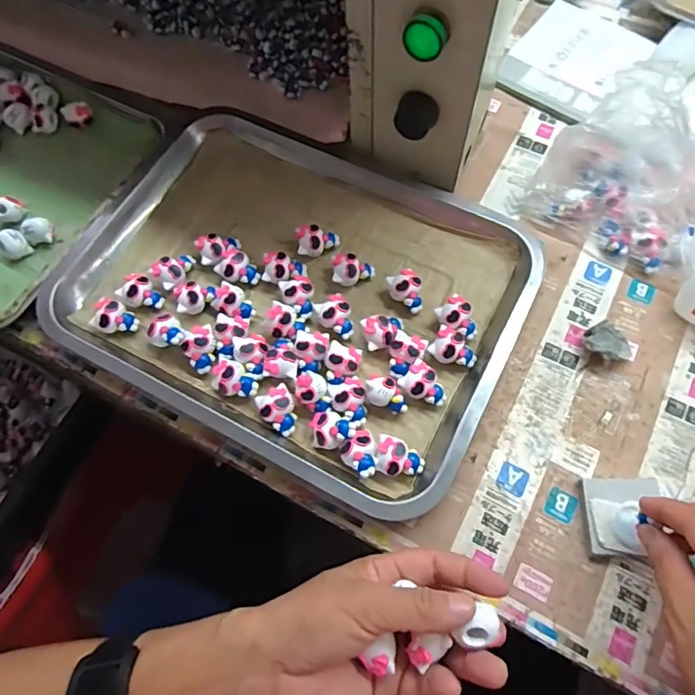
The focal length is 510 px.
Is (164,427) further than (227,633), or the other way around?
(164,427)

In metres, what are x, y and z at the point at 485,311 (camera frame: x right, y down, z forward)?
(0.110, -0.029, 0.407)

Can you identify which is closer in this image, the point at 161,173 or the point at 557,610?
the point at 557,610

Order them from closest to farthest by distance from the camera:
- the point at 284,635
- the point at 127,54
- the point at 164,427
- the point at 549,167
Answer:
the point at 284,635 < the point at 164,427 < the point at 549,167 < the point at 127,54

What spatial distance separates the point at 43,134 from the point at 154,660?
479 mm

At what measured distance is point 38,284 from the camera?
1.350 feet

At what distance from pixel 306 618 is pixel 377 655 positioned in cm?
4.6

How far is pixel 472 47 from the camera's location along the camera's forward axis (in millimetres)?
332

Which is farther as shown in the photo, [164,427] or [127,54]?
[127,54]

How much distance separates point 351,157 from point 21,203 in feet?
0.99

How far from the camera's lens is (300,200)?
0.45 metres

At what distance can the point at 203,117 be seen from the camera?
1.534 feet

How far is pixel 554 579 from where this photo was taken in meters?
0.34

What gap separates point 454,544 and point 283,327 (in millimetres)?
196

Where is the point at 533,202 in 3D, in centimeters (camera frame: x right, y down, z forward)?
(15.9, -12.4, 43.5)

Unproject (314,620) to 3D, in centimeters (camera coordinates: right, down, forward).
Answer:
(-1.7, 13.9, 26.0)

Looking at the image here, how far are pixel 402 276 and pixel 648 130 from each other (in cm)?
21.3

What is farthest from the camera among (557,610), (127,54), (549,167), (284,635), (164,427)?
(127,54)

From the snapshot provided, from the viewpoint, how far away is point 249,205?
0.45m

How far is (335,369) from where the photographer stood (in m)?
0.38

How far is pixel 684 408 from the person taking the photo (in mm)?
378

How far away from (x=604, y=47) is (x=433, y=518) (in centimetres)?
48.2

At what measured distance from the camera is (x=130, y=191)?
0.45m
